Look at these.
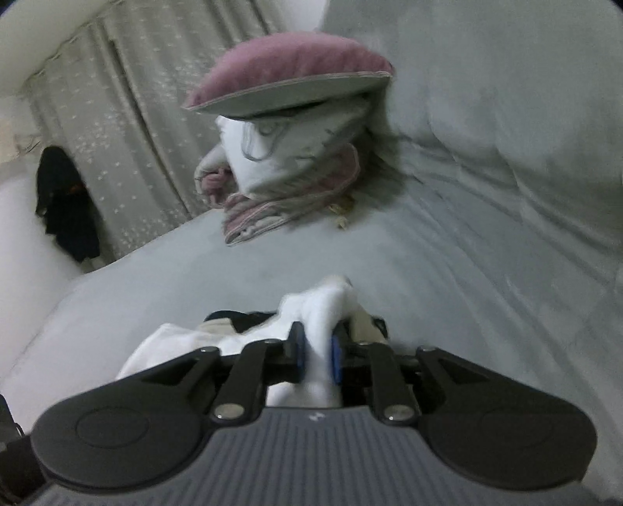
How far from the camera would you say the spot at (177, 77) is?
1776 millimeters
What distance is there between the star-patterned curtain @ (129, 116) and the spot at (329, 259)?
2375 millimeters
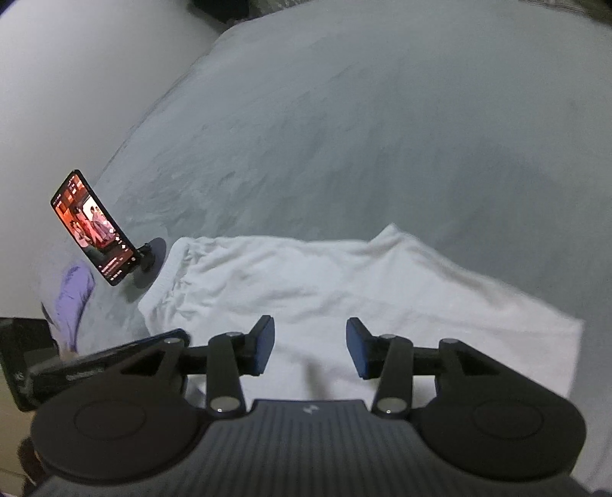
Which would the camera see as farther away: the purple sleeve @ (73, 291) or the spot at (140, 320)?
the purple sleeve @ (73, 291)
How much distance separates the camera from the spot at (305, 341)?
213 millimeters
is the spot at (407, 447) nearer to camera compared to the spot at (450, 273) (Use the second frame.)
yes
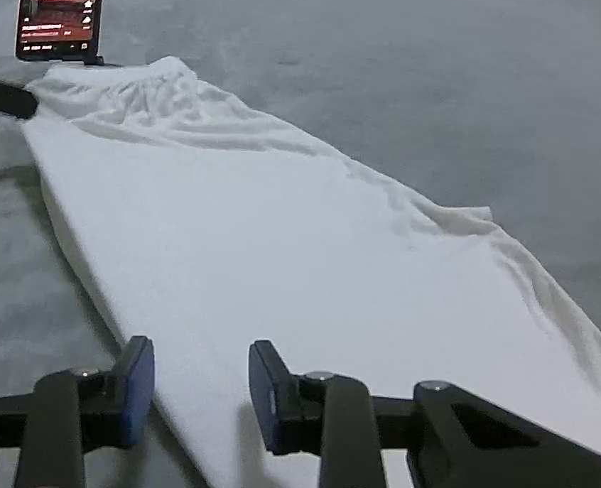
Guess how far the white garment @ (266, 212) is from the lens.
280 millimeters
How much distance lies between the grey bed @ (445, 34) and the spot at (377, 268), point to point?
444 millimeters
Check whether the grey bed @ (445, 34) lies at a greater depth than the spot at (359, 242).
yes
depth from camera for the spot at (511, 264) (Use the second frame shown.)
171 millimeters
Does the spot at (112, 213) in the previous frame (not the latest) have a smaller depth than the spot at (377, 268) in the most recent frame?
no
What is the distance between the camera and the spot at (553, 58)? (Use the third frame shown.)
556 millimeters
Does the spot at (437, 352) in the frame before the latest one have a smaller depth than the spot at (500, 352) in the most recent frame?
yes
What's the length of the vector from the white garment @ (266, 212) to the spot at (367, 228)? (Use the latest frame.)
54 millimeters
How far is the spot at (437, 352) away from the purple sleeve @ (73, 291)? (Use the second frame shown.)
664 millimeters
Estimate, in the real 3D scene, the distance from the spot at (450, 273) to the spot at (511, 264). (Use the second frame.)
50 millimeters
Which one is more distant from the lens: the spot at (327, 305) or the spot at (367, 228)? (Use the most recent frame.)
the spot at (367, 228)
